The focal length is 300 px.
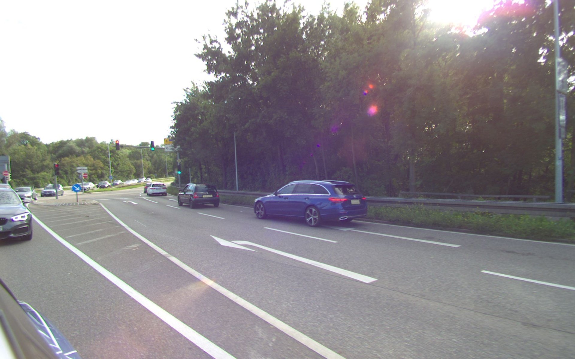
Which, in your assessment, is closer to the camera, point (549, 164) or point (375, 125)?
point (549, 164)

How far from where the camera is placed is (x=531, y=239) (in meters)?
6.99

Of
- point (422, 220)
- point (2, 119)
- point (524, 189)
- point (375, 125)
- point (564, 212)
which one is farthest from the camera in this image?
point (2, 119)

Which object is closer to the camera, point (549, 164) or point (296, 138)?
point (549, 164)

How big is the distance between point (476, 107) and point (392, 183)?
9730mm

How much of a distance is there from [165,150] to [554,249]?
3611 centimetres

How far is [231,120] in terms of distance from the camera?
20914 mm

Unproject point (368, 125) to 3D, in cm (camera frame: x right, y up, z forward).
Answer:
(551, 333, 1922)

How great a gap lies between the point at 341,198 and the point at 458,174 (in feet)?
31.0

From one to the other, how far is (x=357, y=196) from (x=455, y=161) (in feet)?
25.2

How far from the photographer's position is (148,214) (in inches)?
563

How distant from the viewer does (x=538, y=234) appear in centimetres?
701

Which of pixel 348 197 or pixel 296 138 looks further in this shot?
pixel 296 138

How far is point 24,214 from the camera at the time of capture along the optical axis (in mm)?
8591

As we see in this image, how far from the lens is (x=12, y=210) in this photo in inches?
327

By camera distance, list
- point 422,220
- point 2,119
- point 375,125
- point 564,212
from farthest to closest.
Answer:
point 2,119 → point 375,125 → point 422,220 → point 564,212

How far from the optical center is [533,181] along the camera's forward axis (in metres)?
14.9

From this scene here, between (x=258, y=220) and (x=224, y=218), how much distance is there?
5.30 feet

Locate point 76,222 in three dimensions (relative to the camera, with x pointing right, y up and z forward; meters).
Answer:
(-8.30, -1.72, 11.99)

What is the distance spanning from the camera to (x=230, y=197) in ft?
68.7

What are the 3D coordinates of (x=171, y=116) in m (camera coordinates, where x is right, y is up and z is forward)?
(-10.92, 5.87, 29.14)

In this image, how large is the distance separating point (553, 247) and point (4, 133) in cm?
9973

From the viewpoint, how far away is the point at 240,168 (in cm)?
2892
